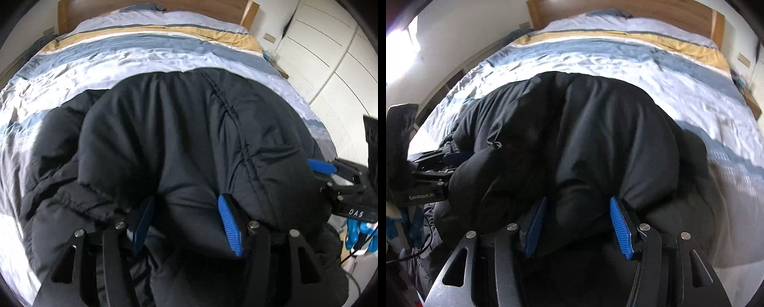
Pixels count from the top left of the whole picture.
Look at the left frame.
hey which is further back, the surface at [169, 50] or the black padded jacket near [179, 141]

The surface at [169, 50].

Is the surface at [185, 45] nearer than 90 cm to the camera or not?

Yes.

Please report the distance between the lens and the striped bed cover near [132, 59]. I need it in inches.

14.3 in.

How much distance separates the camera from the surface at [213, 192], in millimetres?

114 mm.

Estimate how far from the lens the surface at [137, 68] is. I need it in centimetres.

33.4 cm.

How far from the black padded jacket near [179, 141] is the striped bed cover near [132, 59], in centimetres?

42.6 cm.

